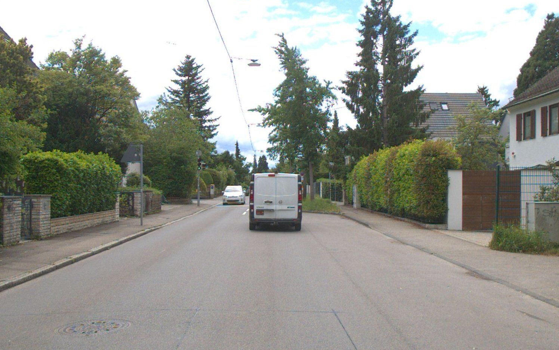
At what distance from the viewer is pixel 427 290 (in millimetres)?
9268

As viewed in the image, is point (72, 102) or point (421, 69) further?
point (421, 69)

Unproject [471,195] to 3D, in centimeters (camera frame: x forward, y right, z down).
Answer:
(2182, 698, 69)

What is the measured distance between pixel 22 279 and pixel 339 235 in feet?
38.2

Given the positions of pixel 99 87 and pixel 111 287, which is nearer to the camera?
pixel 111 287

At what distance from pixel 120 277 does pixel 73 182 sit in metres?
8.68

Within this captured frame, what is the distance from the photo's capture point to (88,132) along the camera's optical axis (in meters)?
32.8

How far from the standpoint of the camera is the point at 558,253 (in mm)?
13836

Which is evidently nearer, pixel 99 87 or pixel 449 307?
pixel 449 307

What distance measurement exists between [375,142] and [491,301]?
34.5 metres

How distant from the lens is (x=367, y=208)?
35.5 m

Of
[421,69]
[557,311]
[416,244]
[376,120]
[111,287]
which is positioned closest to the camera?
[557,311]

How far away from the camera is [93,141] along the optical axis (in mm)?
32594

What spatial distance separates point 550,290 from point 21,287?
27.4 ft

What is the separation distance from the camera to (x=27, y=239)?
16340 mm

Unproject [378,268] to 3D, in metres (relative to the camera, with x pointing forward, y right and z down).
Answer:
(11.85, 1.95, 1.75)

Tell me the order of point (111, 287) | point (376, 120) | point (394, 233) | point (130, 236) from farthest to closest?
1. point (376, 120)
2. point (394, 233)
3. point (130, 236)
4. point (111, 287)

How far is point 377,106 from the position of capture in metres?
44.9

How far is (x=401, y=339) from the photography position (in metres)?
6.19

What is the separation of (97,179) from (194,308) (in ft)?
45.7

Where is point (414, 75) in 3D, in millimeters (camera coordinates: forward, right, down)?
(42801, 9550, -6697)

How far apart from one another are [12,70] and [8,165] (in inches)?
447

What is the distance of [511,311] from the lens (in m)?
7.74
